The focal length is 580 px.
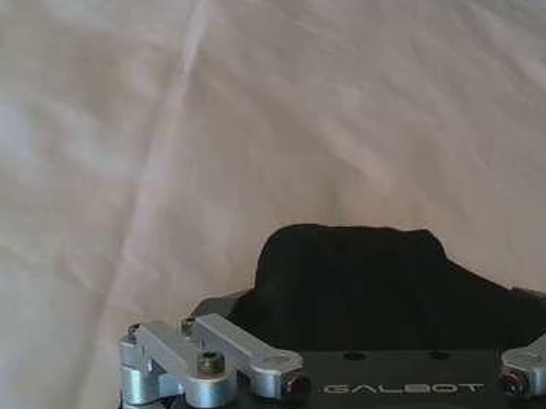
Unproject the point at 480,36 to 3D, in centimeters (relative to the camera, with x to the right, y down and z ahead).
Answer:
(26.5, -21.6, 70.5)

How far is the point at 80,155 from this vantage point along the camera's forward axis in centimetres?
26.1

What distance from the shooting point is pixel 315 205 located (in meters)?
0.291

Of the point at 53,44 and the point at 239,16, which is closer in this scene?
the point at 53,44

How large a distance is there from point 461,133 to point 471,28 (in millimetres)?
362

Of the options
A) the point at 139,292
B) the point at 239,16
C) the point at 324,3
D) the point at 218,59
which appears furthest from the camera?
the point at 324,3

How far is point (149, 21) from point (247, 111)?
0.114 m

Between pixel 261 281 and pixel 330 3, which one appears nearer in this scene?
pixel 261 281

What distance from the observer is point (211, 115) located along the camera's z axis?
12.64 inches

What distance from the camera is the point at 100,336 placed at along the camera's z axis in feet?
0.634

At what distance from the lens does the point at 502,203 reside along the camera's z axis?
14.36 inches

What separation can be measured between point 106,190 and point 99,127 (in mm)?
47

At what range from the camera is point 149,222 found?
23.8cm

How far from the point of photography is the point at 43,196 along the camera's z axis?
237mm

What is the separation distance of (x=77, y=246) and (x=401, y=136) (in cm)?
24.0

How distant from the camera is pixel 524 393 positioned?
12.3cm

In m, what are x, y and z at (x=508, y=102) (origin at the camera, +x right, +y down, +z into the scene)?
(0.225, -0.098, 0.528)

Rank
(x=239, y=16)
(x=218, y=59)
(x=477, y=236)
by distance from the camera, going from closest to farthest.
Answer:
(x=477, y=236)
(x=218, y=59)
(x=239, y=16)

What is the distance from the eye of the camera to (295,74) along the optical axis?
41.2cm

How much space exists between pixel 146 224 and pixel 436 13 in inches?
23.39

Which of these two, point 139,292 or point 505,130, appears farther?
point 505,130

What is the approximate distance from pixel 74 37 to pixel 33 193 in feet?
0.504

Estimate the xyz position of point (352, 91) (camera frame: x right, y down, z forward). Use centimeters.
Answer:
(5.9, -8.3, 42.3)
